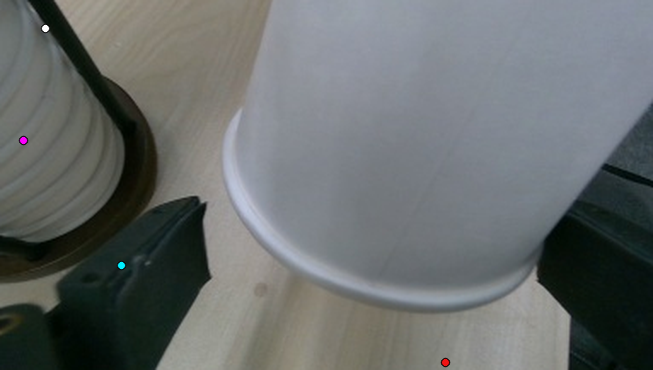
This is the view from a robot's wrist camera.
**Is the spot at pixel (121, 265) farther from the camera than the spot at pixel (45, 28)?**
No.

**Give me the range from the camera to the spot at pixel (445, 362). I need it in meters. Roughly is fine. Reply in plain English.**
The camera is 0.17 m from the spot at pixel (445, 362).

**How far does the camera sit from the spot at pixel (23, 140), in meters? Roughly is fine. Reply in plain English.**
Somewhere near 0.11 m.

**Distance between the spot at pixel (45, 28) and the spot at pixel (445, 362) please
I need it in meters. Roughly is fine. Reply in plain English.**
approx 0.20 m

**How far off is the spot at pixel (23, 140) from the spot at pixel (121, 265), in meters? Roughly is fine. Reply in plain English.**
Close to 0.08 m.

